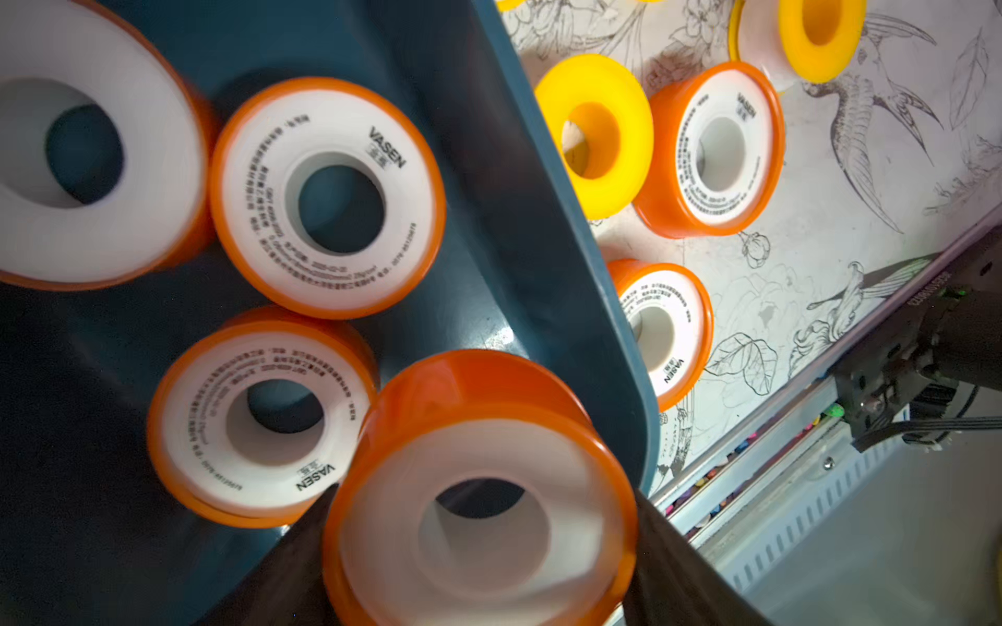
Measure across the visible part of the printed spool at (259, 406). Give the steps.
Physical size ≈ 7.0 cm
Edges: (216, 521), (295, 314)
Size in pixels = √((295 - 216)² + (521 - 314)²) = 222 px
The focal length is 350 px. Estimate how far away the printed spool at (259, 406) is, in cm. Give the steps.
Distance from the camera = focal length · physical size / size in pixels = 350 · 7.0 / 222 = 11.0 cm
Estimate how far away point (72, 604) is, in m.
0.087
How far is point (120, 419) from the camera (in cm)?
12.2
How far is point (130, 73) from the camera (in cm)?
9.5
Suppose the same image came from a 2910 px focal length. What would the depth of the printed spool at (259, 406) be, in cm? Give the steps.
Distance from the camera = focal length · physical size / size in pixels = 2910 · 7.0 / 222 = 91.8 cm
